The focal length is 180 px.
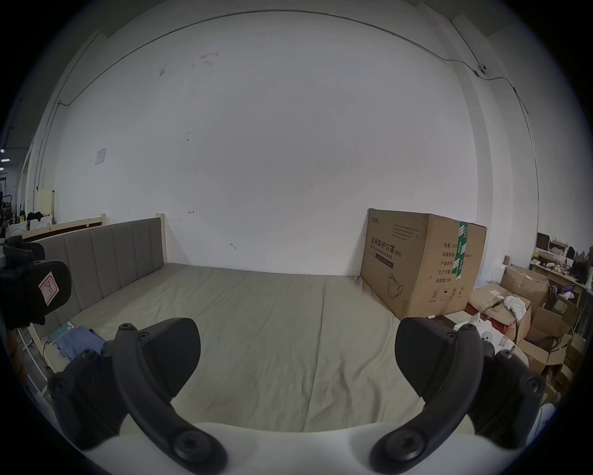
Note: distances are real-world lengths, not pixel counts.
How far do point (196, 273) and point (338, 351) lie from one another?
968mm

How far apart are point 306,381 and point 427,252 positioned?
2.133 feet

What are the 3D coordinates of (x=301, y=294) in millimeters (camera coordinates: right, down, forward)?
(29, 300, 904)

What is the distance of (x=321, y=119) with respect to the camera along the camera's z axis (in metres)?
1.036

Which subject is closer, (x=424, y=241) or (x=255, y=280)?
(x=424, y=241)

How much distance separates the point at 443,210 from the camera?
115.4 centimetres

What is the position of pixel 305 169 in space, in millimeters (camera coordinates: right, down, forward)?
(63, -453, 1100)

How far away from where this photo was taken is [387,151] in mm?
1079

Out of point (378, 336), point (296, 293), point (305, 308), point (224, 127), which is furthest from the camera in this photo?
point (224, 127)

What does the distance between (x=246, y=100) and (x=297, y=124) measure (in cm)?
43.8

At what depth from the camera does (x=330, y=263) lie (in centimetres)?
122.0

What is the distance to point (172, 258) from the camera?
3.773ft

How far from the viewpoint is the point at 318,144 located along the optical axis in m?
1.070

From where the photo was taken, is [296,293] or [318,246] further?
[318,246]

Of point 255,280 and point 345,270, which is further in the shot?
point 345,270

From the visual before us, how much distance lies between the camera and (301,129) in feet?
3.436

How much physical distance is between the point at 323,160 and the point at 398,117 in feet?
2.521

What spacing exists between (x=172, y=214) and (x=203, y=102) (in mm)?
910

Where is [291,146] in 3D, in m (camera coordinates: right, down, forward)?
(-0.035, -0.608, 1.068)

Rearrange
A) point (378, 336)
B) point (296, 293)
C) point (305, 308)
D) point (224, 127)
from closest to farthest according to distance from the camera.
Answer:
1. point (378, 336)
2. point (305, 308)
3. point (296, 293)
4. point (224, 127)

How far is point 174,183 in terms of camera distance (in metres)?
1.061

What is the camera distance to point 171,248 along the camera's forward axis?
113.8cm

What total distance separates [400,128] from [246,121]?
1162mm
